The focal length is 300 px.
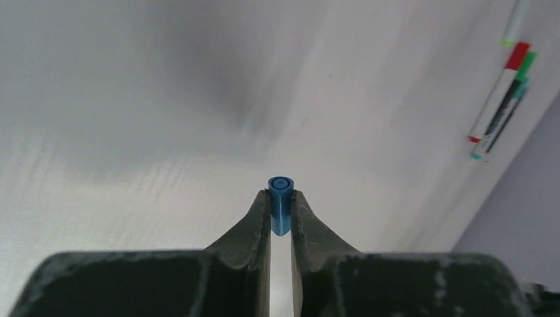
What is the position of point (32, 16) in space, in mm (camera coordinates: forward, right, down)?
(93, -76, -44)

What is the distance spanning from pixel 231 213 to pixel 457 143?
1.028 ft

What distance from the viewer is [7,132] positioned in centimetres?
10.2

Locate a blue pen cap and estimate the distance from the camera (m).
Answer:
(279, 187), 0.136 m

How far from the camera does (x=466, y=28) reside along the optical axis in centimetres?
25.2

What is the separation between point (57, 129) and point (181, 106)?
0.047m

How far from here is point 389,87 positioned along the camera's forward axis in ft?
0.732

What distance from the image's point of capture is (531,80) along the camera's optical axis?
1.410 feet

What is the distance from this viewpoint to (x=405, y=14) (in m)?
0.196

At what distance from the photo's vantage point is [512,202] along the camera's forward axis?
2.037 feet

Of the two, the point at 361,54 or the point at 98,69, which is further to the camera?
the point at 361,54

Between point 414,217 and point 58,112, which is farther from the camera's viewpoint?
point 414,217

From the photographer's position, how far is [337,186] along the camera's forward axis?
0.243 meters

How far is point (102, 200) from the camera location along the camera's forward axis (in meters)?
0.132

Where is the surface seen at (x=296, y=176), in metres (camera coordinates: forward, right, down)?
(0.206, 0.012, 0.013)

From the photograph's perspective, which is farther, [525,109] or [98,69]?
[525,109]

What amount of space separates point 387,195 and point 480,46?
171mm

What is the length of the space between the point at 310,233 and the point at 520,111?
0.541 m
